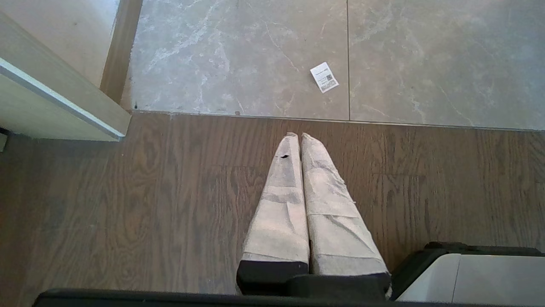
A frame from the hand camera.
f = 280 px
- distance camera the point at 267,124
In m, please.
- 0.701 m.
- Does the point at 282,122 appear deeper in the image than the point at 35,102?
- Yes.
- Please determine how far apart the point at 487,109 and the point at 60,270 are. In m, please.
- 1.101 m.
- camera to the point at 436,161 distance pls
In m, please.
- 0.671 m.
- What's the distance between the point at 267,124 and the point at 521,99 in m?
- 0.659 m.
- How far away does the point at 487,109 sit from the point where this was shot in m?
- 0.703 m.
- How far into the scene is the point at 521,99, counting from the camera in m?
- 0.708 m.
